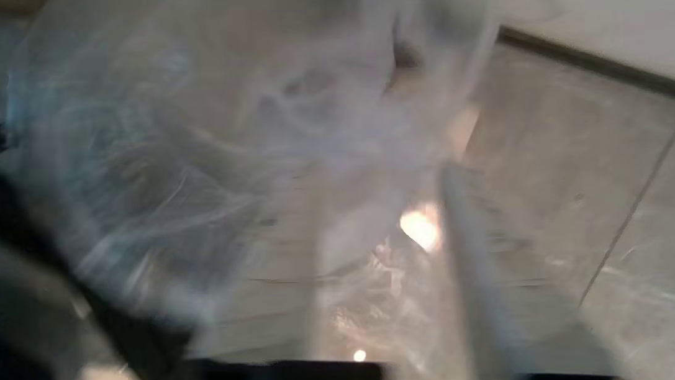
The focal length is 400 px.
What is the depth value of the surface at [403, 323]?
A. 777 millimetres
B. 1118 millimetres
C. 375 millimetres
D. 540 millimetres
D

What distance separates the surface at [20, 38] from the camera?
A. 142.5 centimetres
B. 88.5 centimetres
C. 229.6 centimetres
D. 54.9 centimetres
D

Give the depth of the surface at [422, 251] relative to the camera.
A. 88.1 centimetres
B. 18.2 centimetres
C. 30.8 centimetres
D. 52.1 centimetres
D

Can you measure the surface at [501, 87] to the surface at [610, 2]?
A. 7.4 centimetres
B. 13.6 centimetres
B

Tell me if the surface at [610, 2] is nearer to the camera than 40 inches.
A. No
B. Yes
B

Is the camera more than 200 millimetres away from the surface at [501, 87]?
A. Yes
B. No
A

